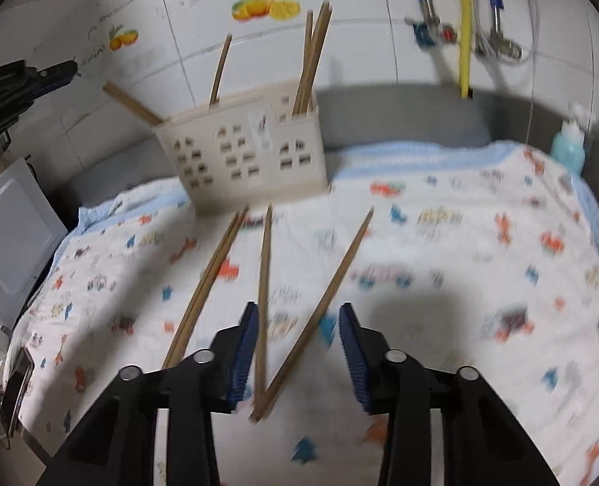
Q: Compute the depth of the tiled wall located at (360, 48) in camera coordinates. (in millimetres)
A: The tiled wall located at (360, 48) sits about 293 millimetres away.
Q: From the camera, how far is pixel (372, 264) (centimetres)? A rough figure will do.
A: Estimated at 23 centimetres.
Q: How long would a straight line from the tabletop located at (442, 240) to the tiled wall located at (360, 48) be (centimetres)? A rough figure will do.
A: Best guess: 30 centimetres.
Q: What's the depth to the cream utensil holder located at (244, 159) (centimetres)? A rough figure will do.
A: 28 centimetres or so.
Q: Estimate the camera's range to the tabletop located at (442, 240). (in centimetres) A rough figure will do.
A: That's 23 centimetres.
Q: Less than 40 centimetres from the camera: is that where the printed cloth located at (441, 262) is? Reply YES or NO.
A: YES
